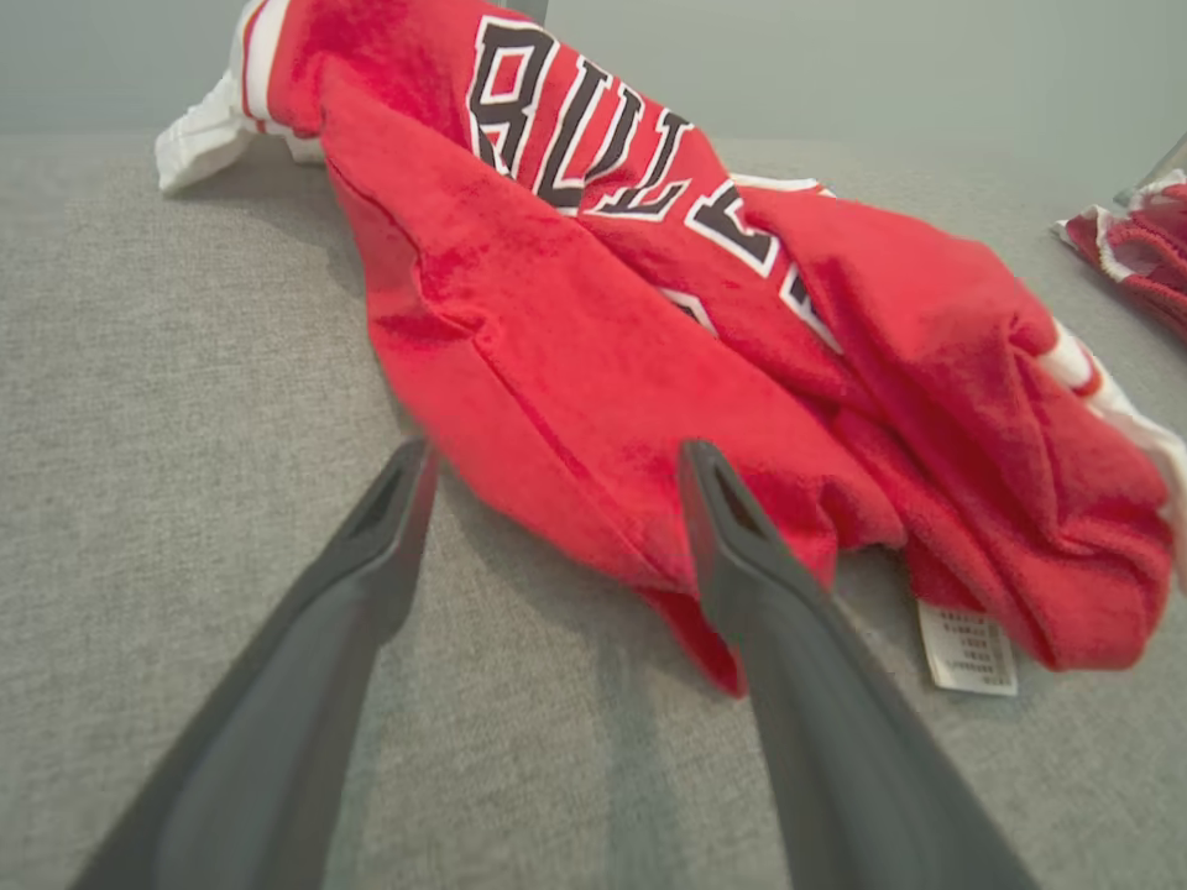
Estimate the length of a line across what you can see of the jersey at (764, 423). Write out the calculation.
Real size ≈ 20.3 cm
Edges: (346, 214), (1157, 620)
Size in pixels = √((1157 - 346)² + (620 - 214)²) = 907 px
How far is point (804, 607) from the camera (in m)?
0.07
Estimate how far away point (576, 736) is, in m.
0.12
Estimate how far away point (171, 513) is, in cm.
12.9
